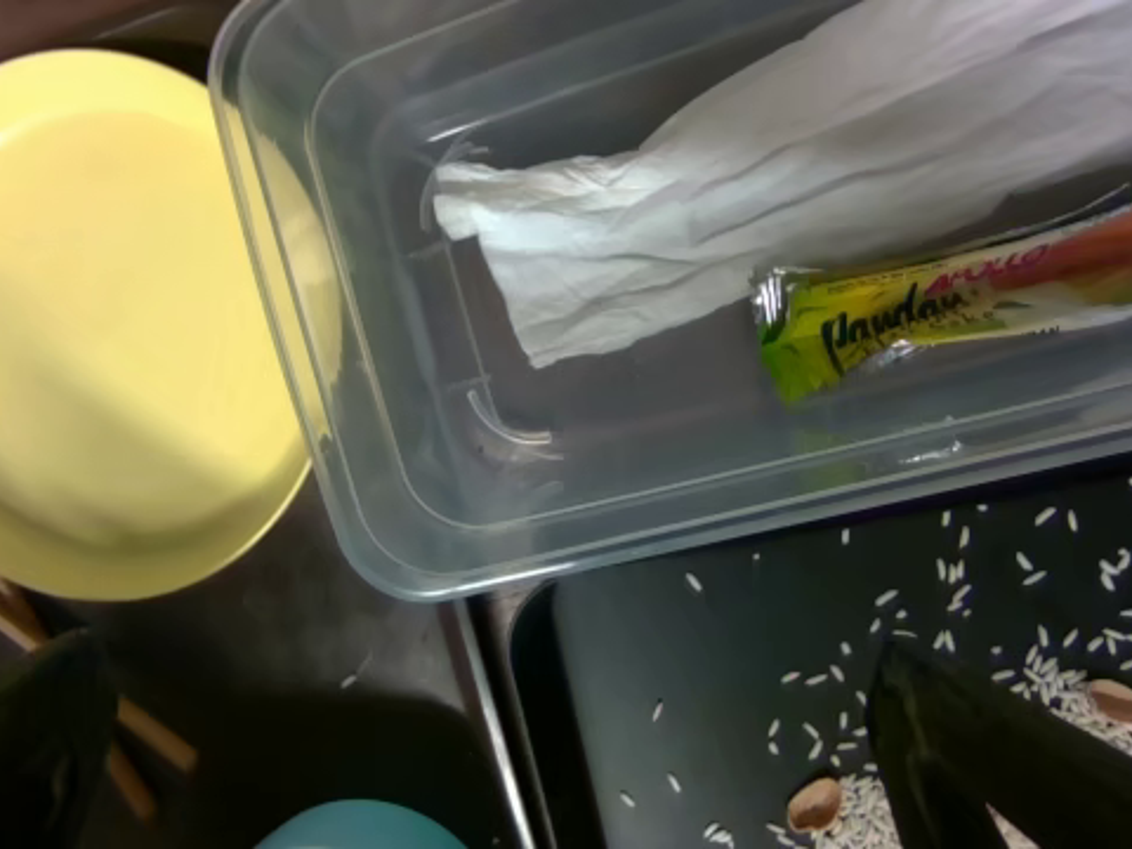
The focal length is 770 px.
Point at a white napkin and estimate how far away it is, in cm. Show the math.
Location: (942, 104)
Edges: (791, 46), (872, 258)
Size in the image = sqrt((872 - 791)^2 + (258 - 46)^2) = 227 px
Real size: about 6.4 cm
Depth = focal length * real size / size in the image = 770 * 6.4 / 227 = 21.7 cm
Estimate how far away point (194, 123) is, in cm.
26.0
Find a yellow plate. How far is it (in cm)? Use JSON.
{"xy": [71, 390], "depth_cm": 28.3}
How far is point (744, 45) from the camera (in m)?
0.233
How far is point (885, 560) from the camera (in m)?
0.244
